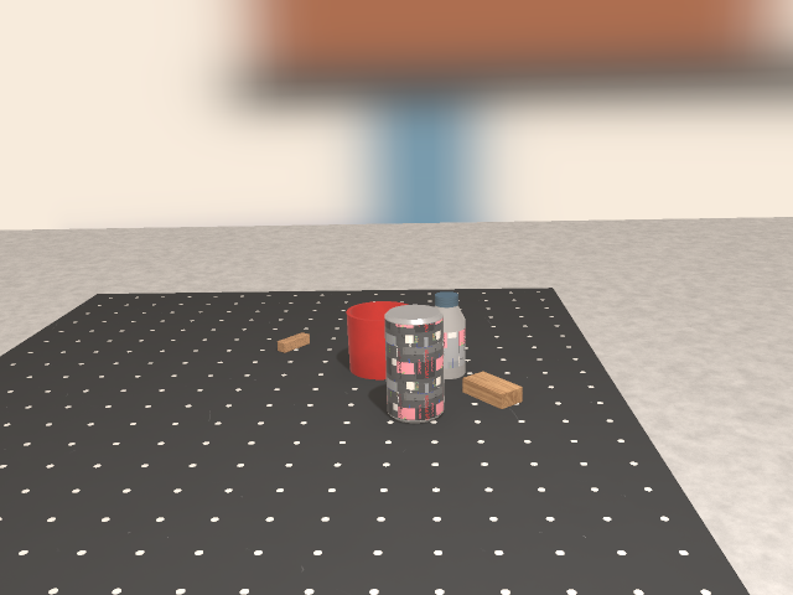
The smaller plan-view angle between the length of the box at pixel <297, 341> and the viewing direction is 40°.
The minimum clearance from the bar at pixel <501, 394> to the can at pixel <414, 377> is 5 centimetres.
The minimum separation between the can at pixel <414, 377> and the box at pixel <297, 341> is 25 centimetres.
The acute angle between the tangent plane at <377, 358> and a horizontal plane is 89°.
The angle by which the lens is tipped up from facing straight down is 74°.
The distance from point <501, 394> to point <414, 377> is 11 centimetres.
